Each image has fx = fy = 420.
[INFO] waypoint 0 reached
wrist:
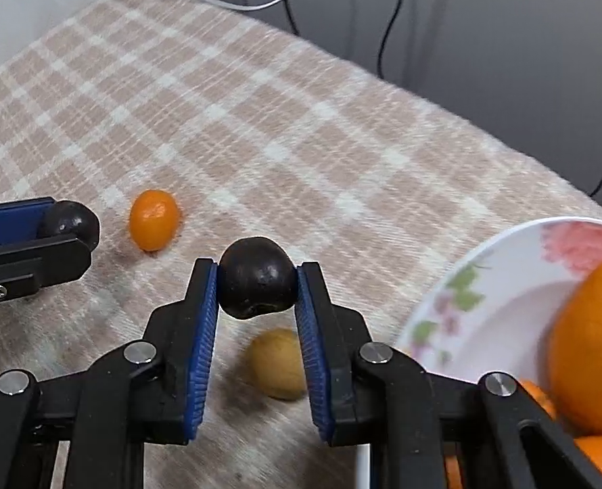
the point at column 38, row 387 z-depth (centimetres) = 7
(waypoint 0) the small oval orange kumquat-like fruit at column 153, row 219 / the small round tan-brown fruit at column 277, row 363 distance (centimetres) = 9
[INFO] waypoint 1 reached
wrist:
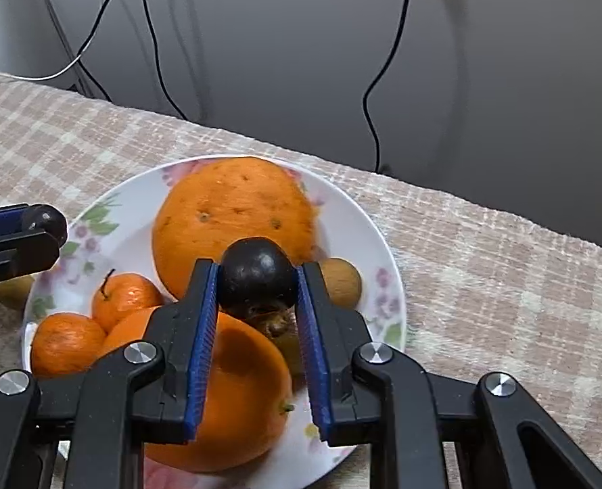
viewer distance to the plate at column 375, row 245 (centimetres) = 19
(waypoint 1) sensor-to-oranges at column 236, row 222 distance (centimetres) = 16
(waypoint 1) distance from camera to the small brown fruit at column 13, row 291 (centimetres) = 20
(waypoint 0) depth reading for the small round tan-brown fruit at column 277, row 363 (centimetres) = 14
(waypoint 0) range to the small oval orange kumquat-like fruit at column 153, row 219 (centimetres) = 18
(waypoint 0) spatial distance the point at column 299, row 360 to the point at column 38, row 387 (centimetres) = 9
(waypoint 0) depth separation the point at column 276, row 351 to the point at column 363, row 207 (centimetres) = 5
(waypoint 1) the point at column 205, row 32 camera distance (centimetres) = 39
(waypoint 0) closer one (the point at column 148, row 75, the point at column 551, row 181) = point at column 551, row 181
